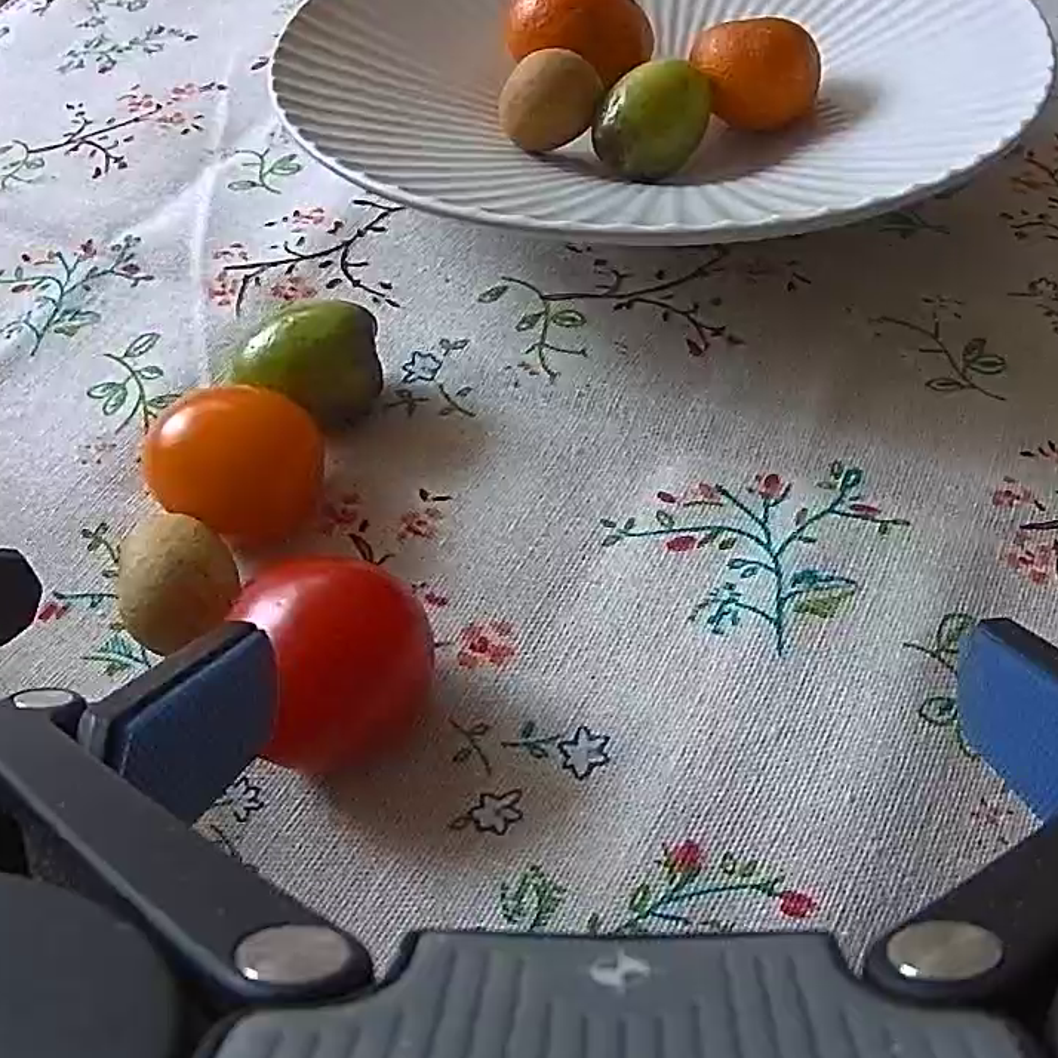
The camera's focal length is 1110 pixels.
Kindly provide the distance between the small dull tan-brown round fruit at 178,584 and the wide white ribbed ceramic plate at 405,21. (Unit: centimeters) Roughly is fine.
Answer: 19 centimeters
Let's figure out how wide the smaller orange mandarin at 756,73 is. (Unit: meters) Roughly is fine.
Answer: 0.03 meters
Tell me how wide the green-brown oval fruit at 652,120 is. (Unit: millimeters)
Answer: 27 millimeters
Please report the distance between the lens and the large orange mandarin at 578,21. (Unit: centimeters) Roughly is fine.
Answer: 29 centimeters
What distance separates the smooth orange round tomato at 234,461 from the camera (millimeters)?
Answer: 199 millimeters
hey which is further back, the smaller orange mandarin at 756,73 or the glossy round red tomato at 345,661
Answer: The smaller orange mandarin
